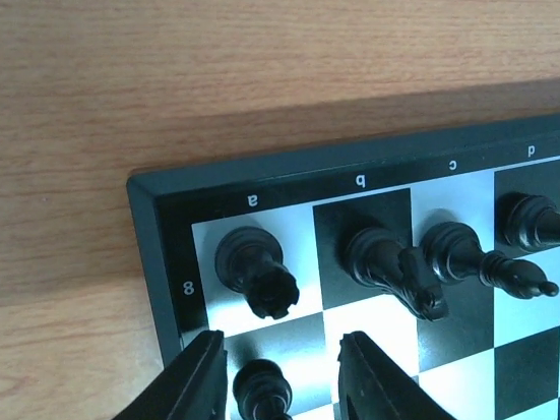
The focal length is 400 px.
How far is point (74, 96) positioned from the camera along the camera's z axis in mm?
101

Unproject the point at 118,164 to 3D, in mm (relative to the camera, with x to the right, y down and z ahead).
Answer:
(-44, -12, 107)

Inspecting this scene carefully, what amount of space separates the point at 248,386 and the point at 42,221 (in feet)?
0.233

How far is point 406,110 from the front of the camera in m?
0.131

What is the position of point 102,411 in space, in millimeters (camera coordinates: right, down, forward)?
(-53, 60, 117)

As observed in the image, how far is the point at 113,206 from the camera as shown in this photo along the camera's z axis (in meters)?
0.108

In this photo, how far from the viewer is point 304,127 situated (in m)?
0.121

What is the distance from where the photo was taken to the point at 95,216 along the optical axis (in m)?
0.107

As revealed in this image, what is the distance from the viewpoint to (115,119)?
4.12 inches

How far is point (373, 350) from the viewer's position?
81mm

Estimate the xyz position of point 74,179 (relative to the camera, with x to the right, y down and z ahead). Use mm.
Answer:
(-54, -8, 104)

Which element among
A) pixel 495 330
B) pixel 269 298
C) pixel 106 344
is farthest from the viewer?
pixel 495 330

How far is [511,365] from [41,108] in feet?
0.568

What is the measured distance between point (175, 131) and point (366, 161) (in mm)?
54

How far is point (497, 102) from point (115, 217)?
134 millimetres

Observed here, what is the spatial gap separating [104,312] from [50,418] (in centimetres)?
3.4

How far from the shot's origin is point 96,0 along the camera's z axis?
0.099 m

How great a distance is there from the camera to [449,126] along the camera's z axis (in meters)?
0.137

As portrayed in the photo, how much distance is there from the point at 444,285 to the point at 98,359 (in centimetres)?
10.9

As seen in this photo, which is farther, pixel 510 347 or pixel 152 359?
pixel 510 347

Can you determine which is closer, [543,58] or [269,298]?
[269,298]

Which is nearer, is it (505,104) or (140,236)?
(140,236)

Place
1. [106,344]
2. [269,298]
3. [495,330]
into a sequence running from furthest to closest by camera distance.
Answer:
[495,330], [106,344], [269,298]
